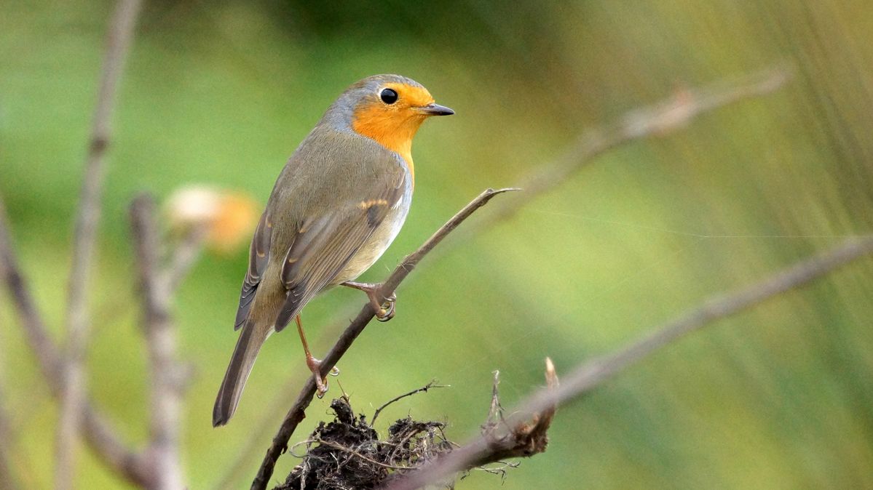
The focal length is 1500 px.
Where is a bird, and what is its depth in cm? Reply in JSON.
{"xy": [330, 218], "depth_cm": 48.8}
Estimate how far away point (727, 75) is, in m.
0.390
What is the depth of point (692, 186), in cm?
39.1
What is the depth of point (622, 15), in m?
0.417
